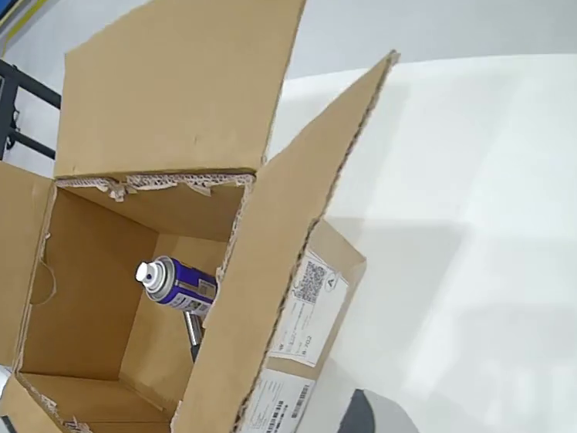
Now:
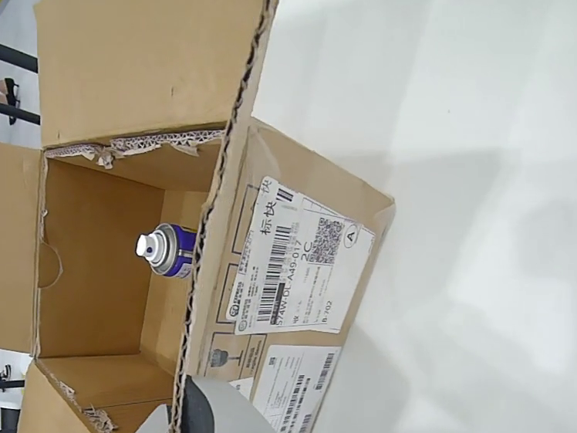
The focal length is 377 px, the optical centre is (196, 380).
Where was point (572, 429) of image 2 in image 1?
out of view
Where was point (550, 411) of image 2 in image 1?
out of view
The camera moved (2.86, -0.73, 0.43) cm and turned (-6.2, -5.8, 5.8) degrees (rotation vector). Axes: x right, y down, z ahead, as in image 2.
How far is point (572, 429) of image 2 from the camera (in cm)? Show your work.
Match in image 1: out of view, so can't triangulate
Estimated depth ≈ 20.4 cm
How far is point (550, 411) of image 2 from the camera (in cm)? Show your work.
Match in image 1: out of view, so can't triangulate
Estimated depth ≈ 21.1 cm
